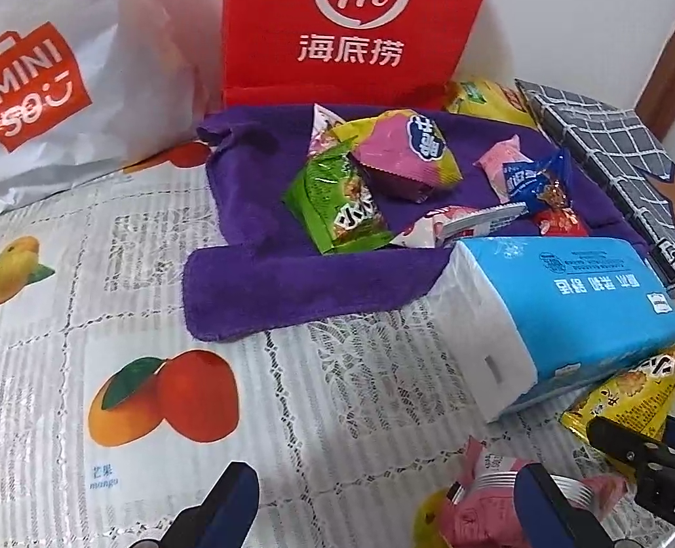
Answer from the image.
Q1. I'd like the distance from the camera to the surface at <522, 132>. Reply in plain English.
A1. Seen from the camera, the surface at <522, 132> lies at a depth of 16.0 inches.

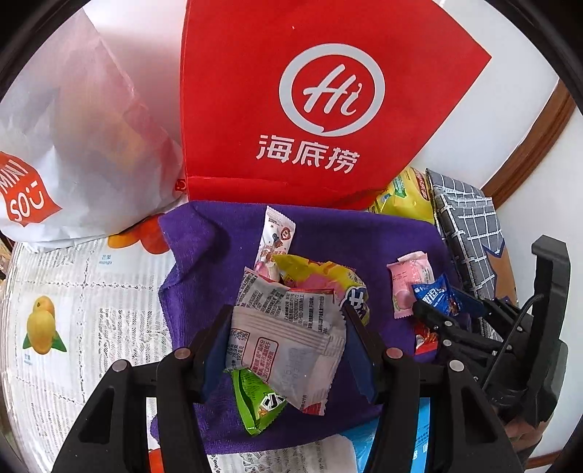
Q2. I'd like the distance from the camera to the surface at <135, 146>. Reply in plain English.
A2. Seen from the camera, the surface at <135, 146> lies at a depth of 5.6 inches.

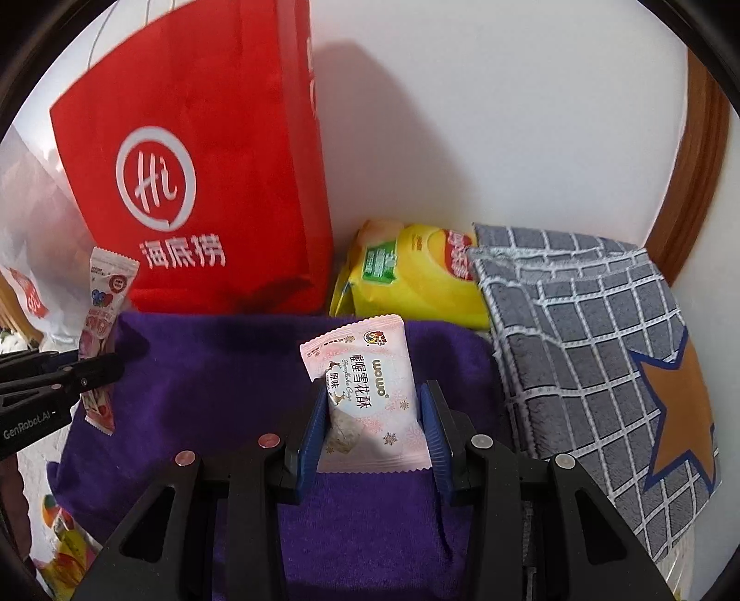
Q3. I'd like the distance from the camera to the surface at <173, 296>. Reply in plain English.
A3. Seen from the camera, the surface at <173, 296> lies at a depth of 8.5 inches.

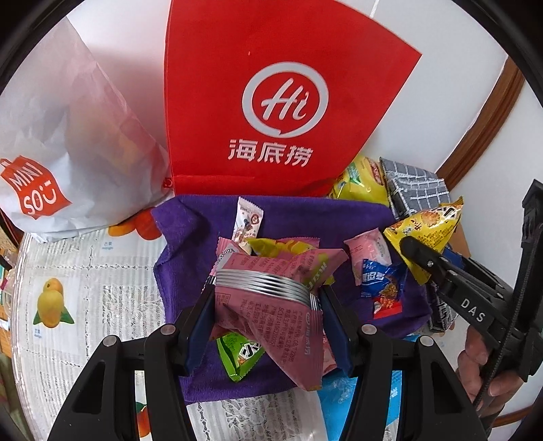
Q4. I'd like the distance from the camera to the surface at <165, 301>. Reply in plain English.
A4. Seen from the camera, the surface at <165, 301> lies at a depth of 6.7 inches.

